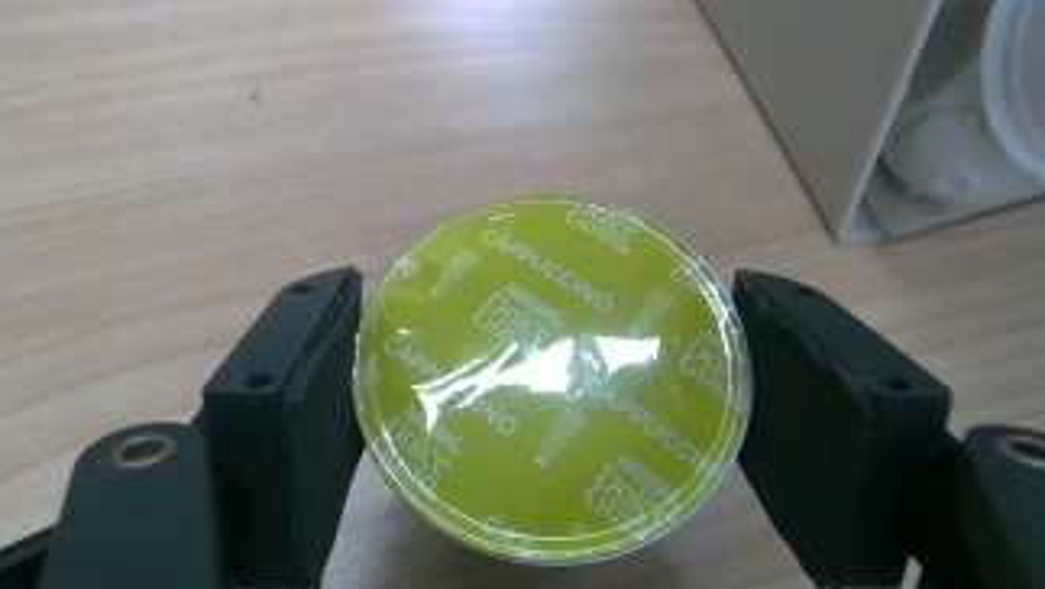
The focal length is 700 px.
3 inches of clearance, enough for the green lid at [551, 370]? Yes.
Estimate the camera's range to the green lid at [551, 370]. 3.4 inches.
